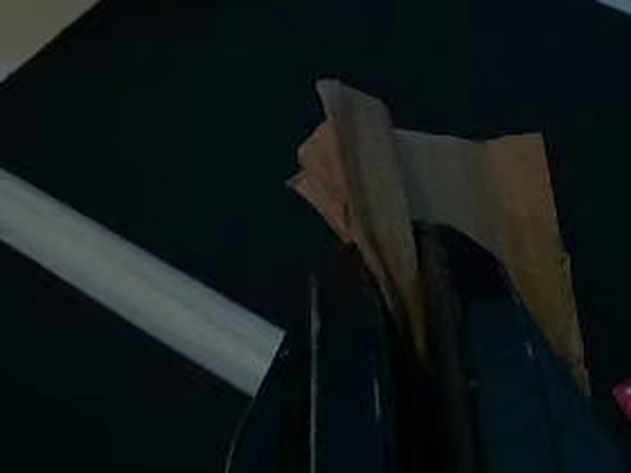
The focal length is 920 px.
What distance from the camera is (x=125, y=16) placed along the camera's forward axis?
1081 mm

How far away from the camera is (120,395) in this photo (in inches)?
33.07

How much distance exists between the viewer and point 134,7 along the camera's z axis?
1.091 m

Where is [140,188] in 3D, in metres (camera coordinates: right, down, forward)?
(-0.177, -0.051, 0.944)

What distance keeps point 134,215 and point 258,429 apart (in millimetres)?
865

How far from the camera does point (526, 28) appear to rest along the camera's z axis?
1040 mm

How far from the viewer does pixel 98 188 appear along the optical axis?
0.948 metres

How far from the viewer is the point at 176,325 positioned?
0.861 m

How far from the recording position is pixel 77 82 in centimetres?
102.8

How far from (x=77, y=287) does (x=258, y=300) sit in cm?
17.4

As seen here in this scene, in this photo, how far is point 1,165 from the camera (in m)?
0.972

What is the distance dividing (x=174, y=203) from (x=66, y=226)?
0.108 meters

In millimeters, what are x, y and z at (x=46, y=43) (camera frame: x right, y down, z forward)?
(-316, -227, 1070)

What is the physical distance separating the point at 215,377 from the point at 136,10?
484 millimetres

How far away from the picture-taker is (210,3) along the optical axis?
1.089 meters

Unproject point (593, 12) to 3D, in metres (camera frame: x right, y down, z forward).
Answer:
(0.324, -0.261, 1.050)

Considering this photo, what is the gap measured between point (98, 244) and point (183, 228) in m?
0.084
